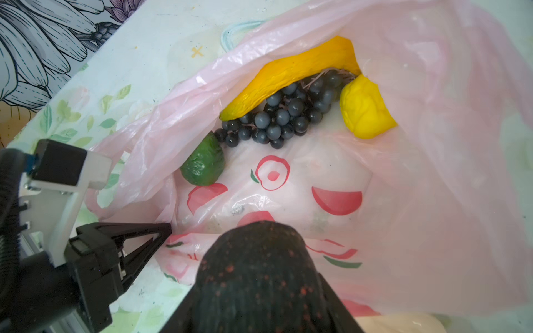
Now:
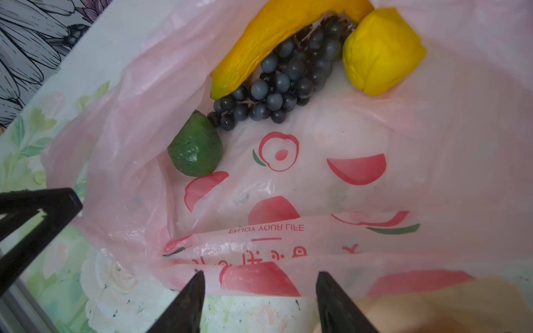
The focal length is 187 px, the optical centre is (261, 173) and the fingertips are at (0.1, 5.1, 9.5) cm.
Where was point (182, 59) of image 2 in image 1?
[201, 104]
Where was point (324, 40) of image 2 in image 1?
[323, 88]
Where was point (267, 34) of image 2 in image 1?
[273, 81]
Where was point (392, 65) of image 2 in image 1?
[377, 120]
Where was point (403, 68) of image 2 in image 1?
[387, 124]
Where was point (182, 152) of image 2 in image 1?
[189, 166]
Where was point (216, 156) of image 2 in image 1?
[218, 171]
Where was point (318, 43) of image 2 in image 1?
[318, 89]
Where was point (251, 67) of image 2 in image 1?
[257, 102]
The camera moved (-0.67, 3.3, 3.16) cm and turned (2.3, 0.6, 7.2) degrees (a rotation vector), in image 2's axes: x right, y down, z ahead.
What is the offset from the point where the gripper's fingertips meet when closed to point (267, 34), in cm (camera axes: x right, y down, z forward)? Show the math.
Match in image 1: (273, 81)
Lens distortion: small
Without the rotation = (273, 81) rotated by (-2.3, -0.6, -7.2) degrees = (260, 90)
Disparity in y = 90 − 34 = 56 px
Pixels from centre = 90 − 173 = -83 px
Depth = (focal length × move down − pixels from centre × move ahead) ÷ disparity = (187 × 3.3 − (-83) × 3.16) ÷ 56 = (617.1 − (-262.28)) ÷ 56 = 879.38 ÷ 56 = 15.7 cm
Right of the camera ≈ 0.5 cm
Down from the camera ≈ -11.0 cm
From the fingertips = (right, down, depth) − fingertips = (0.5, -11.0, 15.7) − (0.1, 5.1, 9.5) = (0.4, -16.1, 6.2) cm
Between the fingers? no
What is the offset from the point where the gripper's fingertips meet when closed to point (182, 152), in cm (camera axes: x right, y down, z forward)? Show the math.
Match in image 1: (189, 166)
Lens distortion: small
Without the rotation = (189, 166) rotated by (-2.3, -0.6, -7.2) degrees = (187, 183)
Disparity in y = 183 − 152 = 31 px
Pixels from centre = 183 − 173 = 10 px
Depth = (focal length × move down − pixels from centre × move ahead) ÷ disparity = (187 × 3.3 − 10 × 3.16) ÷ 31 = (617.1 − 31.6) ÷ 31 = 585.5 ÷ 31 = 18.9 cm
Right of the camera = (x − centre x) × depth ÷ focal length = (182 − 261) × 18.9 ÷ 187 = -8.0 cm
Down from the camera = (y − centre y) × depth ÷ focal length = (152 − 173) × 18.9 ÷ 187 = -2.1 cm
From the fingertips = (right, down, depth) − fingertips = (-8.0, -2.1, 18.9) − (0.1, 5.1, 9.5) = (-8.1, -7.2, 9.4) cm
Between the fingers? no
